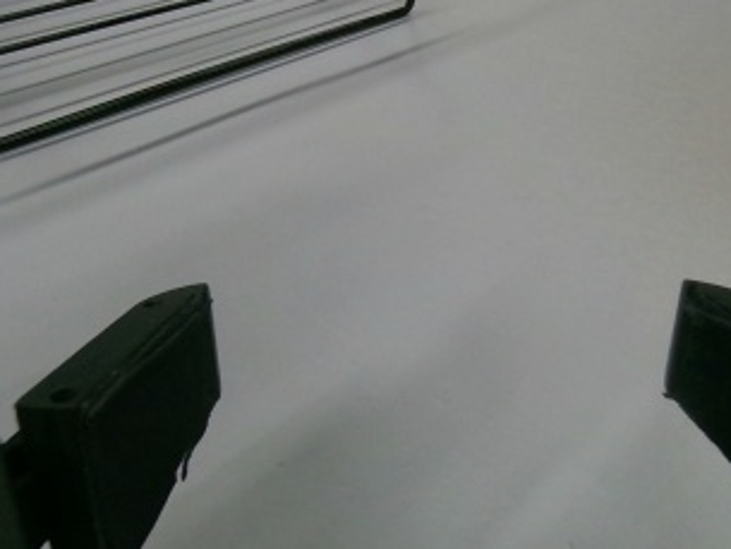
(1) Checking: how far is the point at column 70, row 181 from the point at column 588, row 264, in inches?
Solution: It comes to 7 inches.
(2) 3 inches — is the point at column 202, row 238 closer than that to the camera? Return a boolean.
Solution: False
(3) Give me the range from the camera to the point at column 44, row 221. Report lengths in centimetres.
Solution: I'd estimate 17 centimetres.
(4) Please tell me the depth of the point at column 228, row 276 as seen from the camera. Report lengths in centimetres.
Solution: Depth: 16 centimetres.
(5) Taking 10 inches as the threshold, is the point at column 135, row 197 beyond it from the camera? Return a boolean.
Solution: False
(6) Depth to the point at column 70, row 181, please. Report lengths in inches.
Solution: I'd estimate 7 inches.
